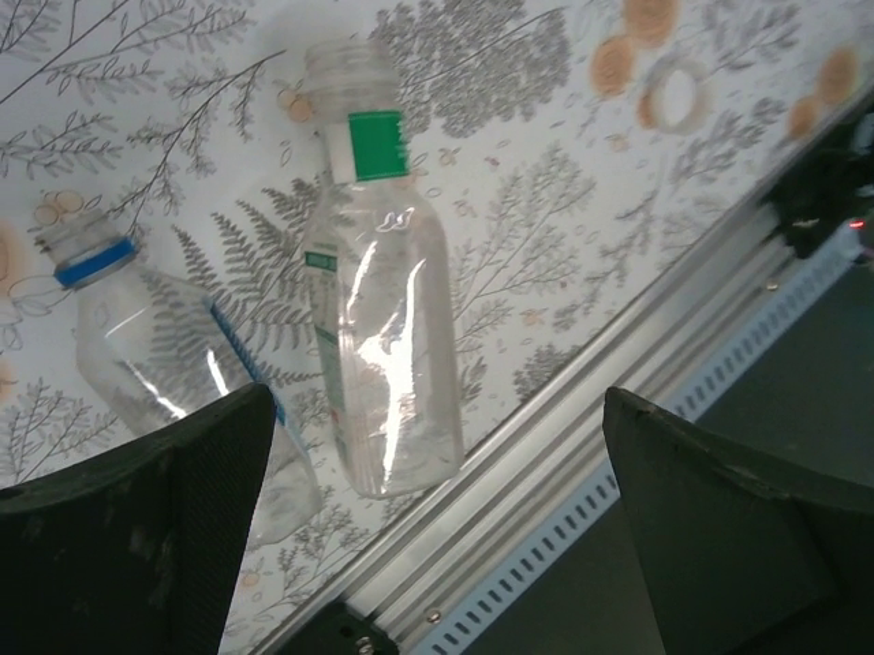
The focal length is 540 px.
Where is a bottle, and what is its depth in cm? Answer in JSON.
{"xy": [374, 242], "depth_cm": 22.5}
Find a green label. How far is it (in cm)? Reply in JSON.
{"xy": [374, 130], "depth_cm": 21.7}
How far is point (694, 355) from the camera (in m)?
0.403
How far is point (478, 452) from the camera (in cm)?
34.6
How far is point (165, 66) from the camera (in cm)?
22.1
